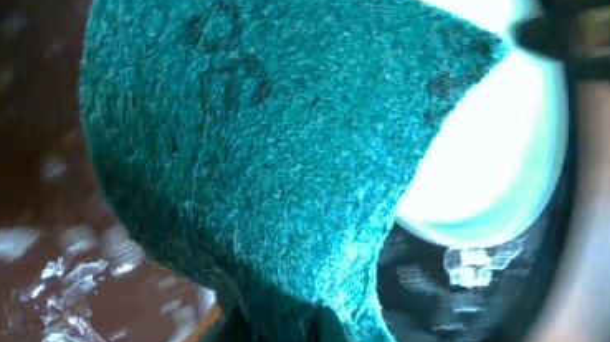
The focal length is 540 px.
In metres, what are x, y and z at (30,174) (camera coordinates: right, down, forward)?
(-0.093, 0.001, 0.178)

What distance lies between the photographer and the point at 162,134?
0.085 meters

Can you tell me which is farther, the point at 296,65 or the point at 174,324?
the point at 174,324

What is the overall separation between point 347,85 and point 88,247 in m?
0.142

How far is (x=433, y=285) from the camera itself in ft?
1.053

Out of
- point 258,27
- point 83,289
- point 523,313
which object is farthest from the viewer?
point 523,313

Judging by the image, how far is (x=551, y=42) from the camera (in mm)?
337

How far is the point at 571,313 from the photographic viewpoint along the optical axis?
43.3 cm

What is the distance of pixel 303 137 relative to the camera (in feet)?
0.275

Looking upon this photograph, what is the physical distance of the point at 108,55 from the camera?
8.7 cm

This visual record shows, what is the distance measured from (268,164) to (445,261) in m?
0.267

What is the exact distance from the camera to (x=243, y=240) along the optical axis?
3.32 inches

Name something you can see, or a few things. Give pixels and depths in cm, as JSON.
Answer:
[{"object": "soft green-and-yellow sponge", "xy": [243, 129], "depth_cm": 8.3}]

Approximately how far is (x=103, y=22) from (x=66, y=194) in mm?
115

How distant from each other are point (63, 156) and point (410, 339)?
8.31 inches

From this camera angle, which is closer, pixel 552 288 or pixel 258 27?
pixel 258 27

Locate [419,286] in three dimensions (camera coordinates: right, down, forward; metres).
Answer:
(0.064, 0.065, 0.312)

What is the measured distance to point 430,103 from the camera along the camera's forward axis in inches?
3.39
